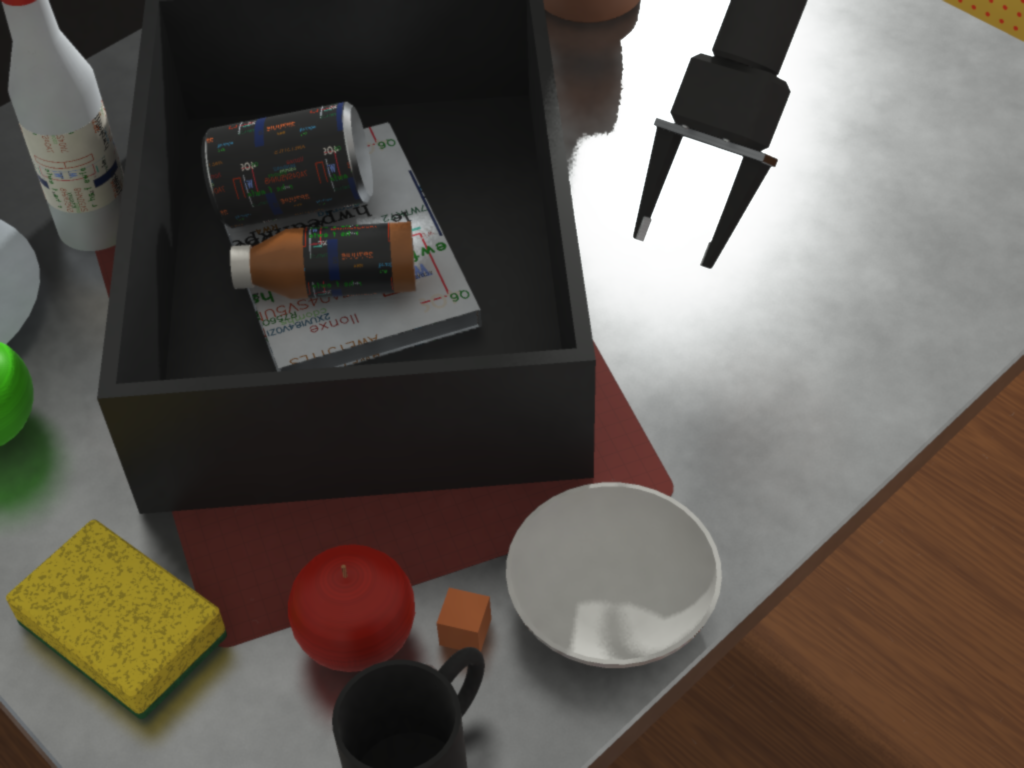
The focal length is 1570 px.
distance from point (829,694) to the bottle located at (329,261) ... 82.9 cm.
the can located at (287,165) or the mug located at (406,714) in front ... The mug.
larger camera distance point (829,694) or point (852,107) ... Point (829,694).
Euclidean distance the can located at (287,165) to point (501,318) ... 18.7 cm.
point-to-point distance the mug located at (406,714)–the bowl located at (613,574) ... 16.5 cm.
